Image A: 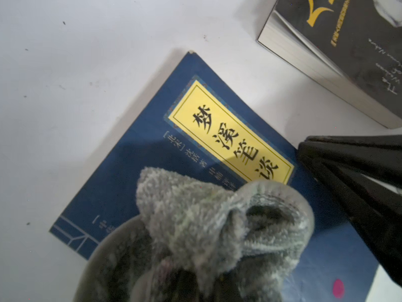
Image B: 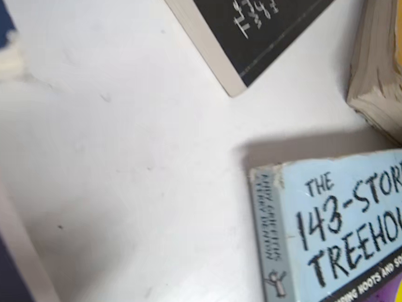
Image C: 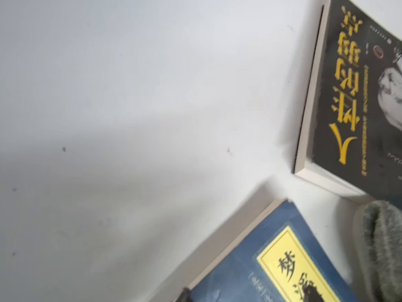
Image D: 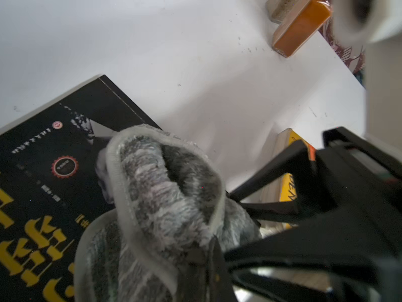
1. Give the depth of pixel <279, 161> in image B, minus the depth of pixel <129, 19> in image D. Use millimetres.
-28 millimetres
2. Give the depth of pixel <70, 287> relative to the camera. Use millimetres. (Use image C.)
135 millimetres
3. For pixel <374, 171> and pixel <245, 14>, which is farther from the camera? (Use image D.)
pixel <245, 14>
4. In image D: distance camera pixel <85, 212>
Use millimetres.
128 millimetres
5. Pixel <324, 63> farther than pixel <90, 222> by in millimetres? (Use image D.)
234 millimetres
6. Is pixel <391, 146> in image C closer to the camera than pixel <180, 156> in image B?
no
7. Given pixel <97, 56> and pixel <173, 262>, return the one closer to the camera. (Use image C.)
pixel <173, 262>
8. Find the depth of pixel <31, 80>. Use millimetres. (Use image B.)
117 millimetres
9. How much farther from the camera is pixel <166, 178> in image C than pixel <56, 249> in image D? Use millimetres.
46 millimetres
